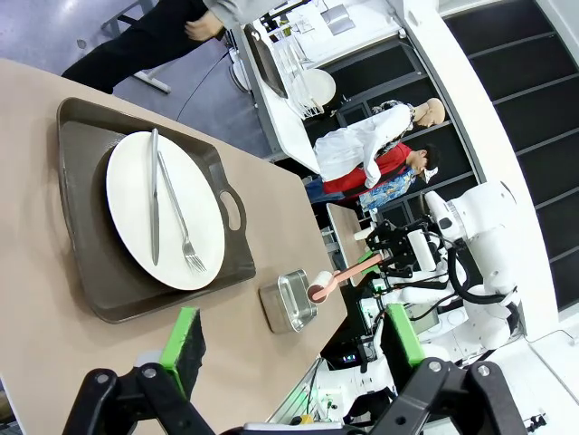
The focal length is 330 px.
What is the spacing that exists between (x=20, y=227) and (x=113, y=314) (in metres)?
0.142

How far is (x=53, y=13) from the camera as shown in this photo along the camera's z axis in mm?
1152

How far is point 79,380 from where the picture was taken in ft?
0.858

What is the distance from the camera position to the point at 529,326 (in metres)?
3.464

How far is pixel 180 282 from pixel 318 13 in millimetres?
4996

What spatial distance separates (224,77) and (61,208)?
3404 millimetres

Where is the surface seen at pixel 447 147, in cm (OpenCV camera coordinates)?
(213.2, -100.8, 398.8)

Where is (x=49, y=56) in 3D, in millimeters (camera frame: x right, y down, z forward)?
(-1135, -786, 1119)

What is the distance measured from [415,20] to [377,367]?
4677mm

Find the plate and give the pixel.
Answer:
[128, 190]

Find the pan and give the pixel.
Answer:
[289, 304]

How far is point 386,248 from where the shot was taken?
653 millimetres

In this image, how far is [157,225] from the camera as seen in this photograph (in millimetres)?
443

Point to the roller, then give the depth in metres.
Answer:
[321,288], 0.669 metres

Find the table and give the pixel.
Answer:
(54, 273)

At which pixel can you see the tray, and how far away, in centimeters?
[91,273], 32.9 centimeters

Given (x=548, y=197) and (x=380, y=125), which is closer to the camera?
(x=380, y=125)

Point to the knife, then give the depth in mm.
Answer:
(155, 200), 452 mm

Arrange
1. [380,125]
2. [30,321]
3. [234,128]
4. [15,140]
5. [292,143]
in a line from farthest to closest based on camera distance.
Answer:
[234,128]
[380,125]
[292,143]
[15,140]
[30,321]

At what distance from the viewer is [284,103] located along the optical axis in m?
1.626

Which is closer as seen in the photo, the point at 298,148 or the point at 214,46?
the point at 298,148

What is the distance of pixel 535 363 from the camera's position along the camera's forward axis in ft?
9.442

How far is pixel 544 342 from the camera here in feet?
10.469
